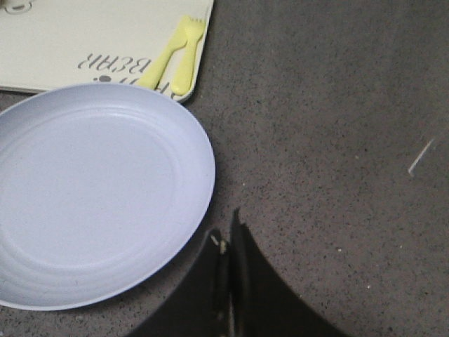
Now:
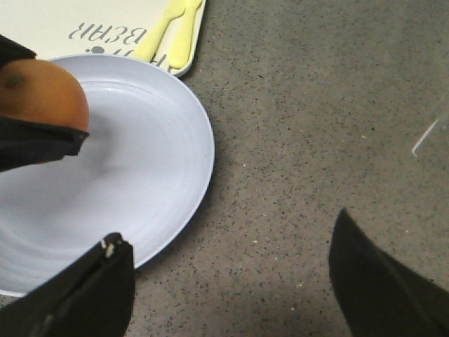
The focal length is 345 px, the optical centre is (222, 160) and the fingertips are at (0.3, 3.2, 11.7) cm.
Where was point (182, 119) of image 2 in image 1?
[185, 141]
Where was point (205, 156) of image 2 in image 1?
[206, 177]
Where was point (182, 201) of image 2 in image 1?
[184, 218]
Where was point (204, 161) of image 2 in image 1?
[205, 181]
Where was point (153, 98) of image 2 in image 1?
[157, 123]
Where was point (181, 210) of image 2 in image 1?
[183, 227]
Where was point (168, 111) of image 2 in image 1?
[171, 134]
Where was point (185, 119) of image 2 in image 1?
[187, 141]
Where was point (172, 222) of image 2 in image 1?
[174, 239]
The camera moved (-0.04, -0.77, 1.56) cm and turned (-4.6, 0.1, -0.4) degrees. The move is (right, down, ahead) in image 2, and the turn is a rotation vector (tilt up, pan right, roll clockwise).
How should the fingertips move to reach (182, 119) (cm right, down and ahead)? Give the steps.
In image 1: (185, 141)
Lens distortion: small
With the camera's turn undone = (185, 141) rotated by (4.6, -0.1, 0.4) degrees = (184, 113)
Disparity in y = 113 - 119 = -6 px, too small to triangulate
Depth by eye: about 31.8 cm
Right of the camera = (x - centre x) * depth / focal length = (182 - 222) * 31.8 / 345 = -3.7 cm
Down from the camera = (y - centre y) * depth / focal length = (119 - 160) * 31.8 / 345 = -3.8 cm
From the fingertips = (right, down, depth) - fingertips = (-3.7, -3.8, 31.8) - (0.3, 3.2, 11.7) = (-4.0, -7.0, 20.1) cm
If I closed now, would that point be between the fingertips? no
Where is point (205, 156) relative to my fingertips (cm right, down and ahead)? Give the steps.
In image 1: (206, 177)
Lens distortion: small
With the camera's turn undone = (206, 177) rotated by (4.6, -0.1, 0.4) degrees = (205, 149)
Disparity in y = 149 - 156 = -7 px, too small to triangulate
Depth by eye: about 28.5 cm
Right of the camera = (x - centre x) * depth / focal length = (205 - 222) * 28.5 / 345 = -1.4 cm
Down from the camera = (y - centre y) * depth / focal length = (156 - 160) * 28.5 / 345 = -0.3 cm
From the fingertips = (right, down, depth) - fingertips = (-1.4, -0.3, 28.5) - (0.3, 3.2, 11.7) = (-1.7, -3.5, 16.8) cm
If I closed now, would that point be between the fingertips? no
